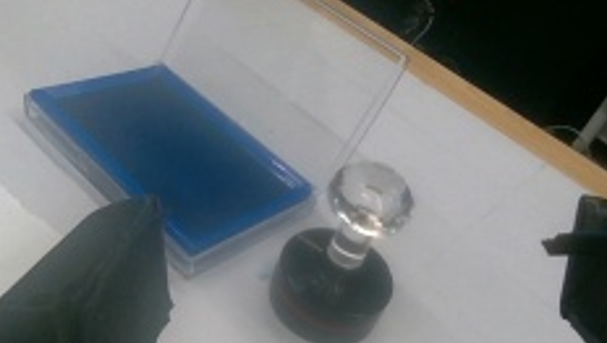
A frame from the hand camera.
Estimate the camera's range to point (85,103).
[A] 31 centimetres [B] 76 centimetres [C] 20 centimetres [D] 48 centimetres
[A] 31 centimetres
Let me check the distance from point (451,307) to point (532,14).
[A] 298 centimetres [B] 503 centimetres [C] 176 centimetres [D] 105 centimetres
[C] 176 centimetres
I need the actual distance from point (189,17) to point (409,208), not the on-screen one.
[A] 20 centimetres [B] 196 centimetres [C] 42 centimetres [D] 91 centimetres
[A] 20 centimetres
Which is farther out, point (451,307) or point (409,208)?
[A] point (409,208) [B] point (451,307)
[B] point (451,307)
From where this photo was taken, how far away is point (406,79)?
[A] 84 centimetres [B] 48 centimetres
[B] 48 centimetres
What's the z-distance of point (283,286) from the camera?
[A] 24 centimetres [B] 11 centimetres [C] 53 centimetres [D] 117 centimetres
[A] 24 centimetres
